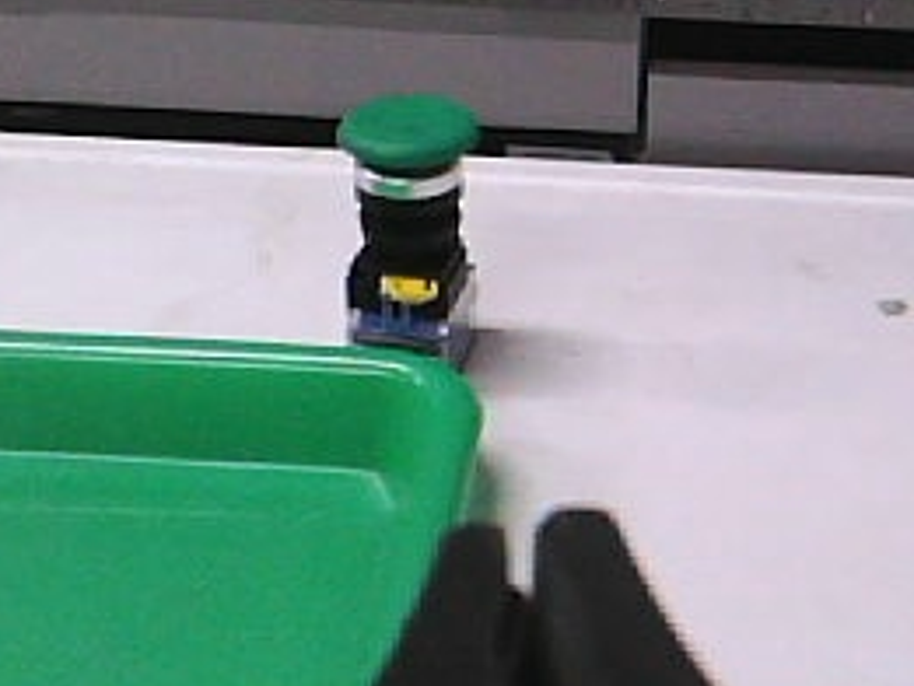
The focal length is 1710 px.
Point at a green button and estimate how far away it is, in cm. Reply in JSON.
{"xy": [404, 131], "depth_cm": 45.6}
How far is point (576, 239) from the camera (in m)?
0.56
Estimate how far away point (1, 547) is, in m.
0.41
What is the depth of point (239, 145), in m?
0.63
